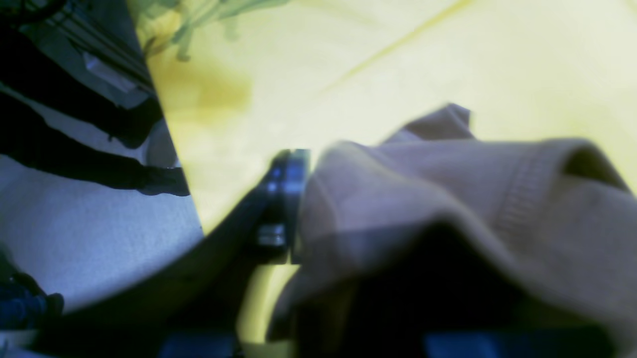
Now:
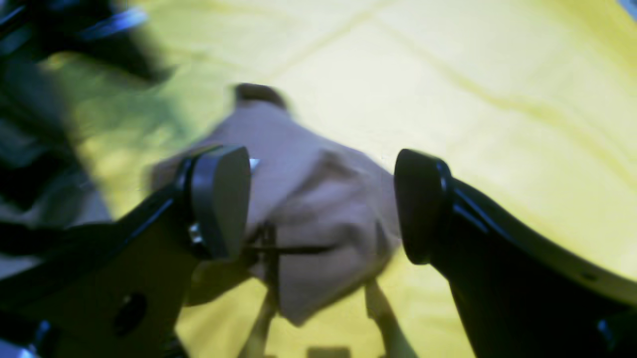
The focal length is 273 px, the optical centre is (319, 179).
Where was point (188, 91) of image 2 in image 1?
[300, 38]
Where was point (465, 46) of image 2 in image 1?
out of view
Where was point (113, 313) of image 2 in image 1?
on the gripper
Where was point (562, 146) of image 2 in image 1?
out of view
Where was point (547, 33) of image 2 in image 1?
out of view
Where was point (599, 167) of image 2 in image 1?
out of view
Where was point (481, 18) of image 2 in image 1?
out of view
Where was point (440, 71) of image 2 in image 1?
out of view
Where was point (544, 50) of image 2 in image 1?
out of view
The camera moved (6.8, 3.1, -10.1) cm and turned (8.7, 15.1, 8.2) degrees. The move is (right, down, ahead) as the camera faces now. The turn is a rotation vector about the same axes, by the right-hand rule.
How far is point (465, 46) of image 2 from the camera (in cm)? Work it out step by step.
Same point in image 1: out of view, so can't triangulate
Estimated depth ≈ 36.6 cm
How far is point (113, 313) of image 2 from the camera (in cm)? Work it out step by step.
Same point in image 1: it moves with the camera, so can't triangulate
Estimated depth ≈ 5.3 cm
